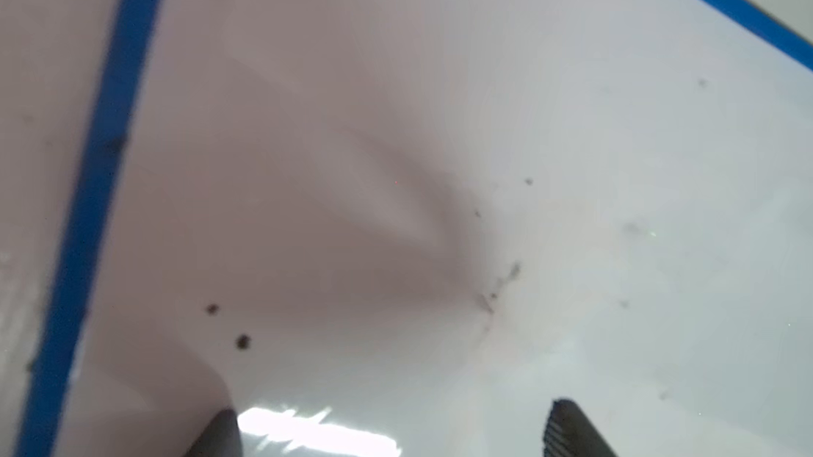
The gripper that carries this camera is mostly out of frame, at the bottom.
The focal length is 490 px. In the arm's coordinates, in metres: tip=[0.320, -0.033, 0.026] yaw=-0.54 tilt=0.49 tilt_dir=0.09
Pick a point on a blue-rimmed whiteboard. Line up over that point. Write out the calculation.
Blue-rimmed whiteboard: pixel (484, 164)
Spot straight below the gripper: (345, 393)
Error right in the image ≈ 0.034 m
Error up in the image ≈ 0.047 m
Image right, in the arm's axes = (cos(yaw), sin(yaw)) = (cos(-0.54), sin(-0.54)) = (0.858, -0.514)
Image up, in the arm's axes = (-sin(yaw), cos(yaw)) = (0.514, 0.858)
Move = error right × image right + error up × image up = 0.034 × (0.858, -0.514) + 0.047 × (0.514, 0.858) = (0.053, 0.023) m
New position = tip + move = (0.320, -0.033) + (0.053, 0.023) = (0.373, -0.010) m
Length of the move = √(0.053² + 0.023²) = 0.058 m
Already lined up (within 0.02 m)? 0.058 ≥ 0.02, so no
